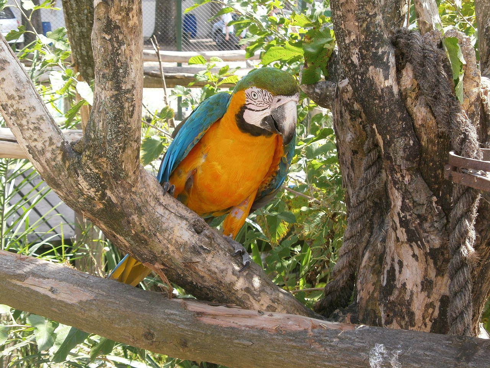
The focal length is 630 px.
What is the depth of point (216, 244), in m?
1.016
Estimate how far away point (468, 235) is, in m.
0.902
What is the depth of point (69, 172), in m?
0.906
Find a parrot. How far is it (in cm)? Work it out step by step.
Location: (229, 155)
Edges: (136, 285), (290, 74)
Span in pixels = √((290 − 136)² + (285 − 74)²) = 261 px
Actual span ≈ 48.0 cm
Depth = focal length × actual span / span in pixels = 630 × 48.0 / 261 = 115.9 cm
